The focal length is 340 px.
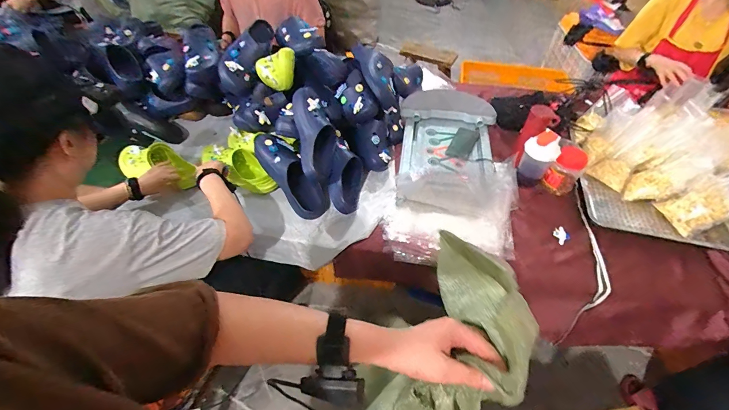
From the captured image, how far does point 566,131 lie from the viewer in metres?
1.331

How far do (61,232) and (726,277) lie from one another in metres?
1.587

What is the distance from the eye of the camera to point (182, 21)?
236.3 cm

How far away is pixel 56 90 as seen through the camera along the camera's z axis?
0.639 metres

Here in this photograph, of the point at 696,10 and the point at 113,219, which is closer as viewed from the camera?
the point at 113,219

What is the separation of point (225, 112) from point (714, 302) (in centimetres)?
165.6

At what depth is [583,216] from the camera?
1.053 m

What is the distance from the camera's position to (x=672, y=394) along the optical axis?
1.198 m

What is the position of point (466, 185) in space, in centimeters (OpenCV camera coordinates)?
(31.3, -5.9, 104.0)

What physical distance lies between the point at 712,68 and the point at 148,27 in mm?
2343

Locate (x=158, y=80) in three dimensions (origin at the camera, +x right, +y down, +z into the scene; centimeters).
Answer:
(-73.4, -44.4, 120.9)

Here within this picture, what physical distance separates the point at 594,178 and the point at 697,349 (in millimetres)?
804

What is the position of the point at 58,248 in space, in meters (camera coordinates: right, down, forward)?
(-0.544, 0.077, 0.603)

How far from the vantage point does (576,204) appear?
108.7cm

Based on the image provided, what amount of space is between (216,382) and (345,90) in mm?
1180

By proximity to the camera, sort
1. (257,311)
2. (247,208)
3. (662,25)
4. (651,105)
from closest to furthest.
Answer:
(257,311)
(247,208)
(651,105)
(662,25)

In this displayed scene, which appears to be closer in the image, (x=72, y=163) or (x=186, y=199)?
(x=72, y=163)

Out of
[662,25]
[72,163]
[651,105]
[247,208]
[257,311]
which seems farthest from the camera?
[662,25]

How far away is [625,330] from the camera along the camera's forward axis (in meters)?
1.002

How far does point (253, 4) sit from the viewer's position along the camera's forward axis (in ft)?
4.955

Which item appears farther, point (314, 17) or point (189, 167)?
point (314, 17)

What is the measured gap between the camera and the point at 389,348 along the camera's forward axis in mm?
376

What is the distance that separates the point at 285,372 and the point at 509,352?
1266 millimetres
